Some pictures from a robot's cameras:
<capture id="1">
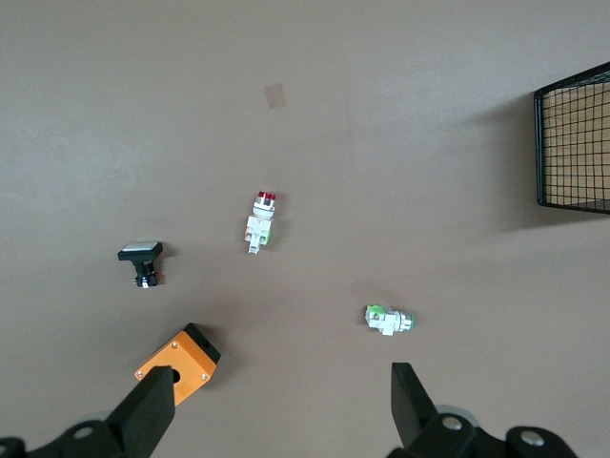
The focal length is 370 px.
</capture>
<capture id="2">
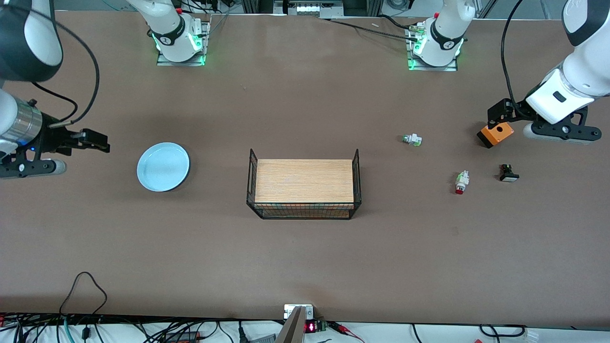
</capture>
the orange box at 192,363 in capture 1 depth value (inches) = 19.1
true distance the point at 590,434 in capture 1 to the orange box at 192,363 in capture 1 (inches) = 24.3
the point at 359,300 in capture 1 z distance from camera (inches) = 21.2
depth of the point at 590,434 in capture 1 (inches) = 22.7
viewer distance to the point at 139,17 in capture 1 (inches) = 18.7
